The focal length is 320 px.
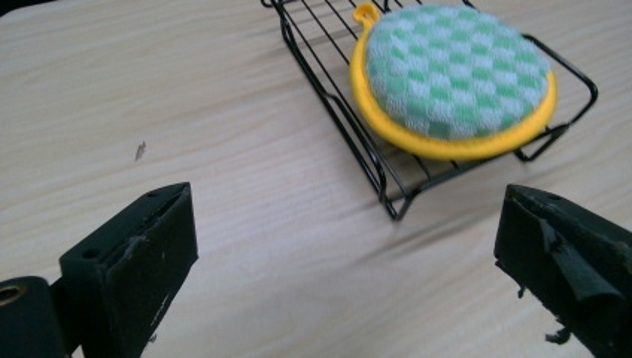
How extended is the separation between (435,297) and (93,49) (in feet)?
1.113

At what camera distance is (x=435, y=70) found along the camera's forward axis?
7.05 inches

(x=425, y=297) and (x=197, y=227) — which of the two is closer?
(x=425, y=297)

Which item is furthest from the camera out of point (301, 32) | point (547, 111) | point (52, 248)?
point (301, 32)

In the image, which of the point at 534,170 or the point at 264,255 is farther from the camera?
the point at 534,170

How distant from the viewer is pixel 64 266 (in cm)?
5.6

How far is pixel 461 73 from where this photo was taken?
179 millimetres

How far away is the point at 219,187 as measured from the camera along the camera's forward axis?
218 millimetres

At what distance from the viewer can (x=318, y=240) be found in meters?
0.199

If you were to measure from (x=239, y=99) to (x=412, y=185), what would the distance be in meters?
0.148

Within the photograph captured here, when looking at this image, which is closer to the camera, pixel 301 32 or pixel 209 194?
pixel 209 194

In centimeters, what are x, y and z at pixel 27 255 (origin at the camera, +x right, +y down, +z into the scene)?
(-17.5, 4.6, 19.5)

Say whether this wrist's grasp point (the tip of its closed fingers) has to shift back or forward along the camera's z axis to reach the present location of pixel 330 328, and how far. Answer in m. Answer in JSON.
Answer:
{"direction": "forward", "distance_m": 0.061}

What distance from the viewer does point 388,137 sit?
0.182 meters

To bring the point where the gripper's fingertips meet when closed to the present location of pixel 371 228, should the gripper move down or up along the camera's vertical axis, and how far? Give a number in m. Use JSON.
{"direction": "down", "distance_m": 0.024}

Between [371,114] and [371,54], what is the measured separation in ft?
0.117

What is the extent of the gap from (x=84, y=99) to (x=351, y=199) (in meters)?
0.227

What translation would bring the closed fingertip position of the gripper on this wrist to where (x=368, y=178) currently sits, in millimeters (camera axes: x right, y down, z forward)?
(26, -8, 106)

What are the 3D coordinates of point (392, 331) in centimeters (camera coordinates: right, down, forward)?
(4.1, 8.2, 17.4)

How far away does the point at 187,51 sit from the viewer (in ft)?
0.933

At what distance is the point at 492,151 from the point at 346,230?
3.68 inches

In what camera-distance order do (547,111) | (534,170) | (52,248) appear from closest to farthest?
1. (547,111)
2. (52,248)
3. (534,170)

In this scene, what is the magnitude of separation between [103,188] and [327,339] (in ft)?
0.575

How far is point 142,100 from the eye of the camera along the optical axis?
0.840ft

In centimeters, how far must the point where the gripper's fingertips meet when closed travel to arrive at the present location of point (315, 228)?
9.3

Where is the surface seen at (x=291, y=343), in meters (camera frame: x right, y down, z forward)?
(-0.013, 0.087, 0.171)

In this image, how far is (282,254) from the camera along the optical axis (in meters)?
0.195
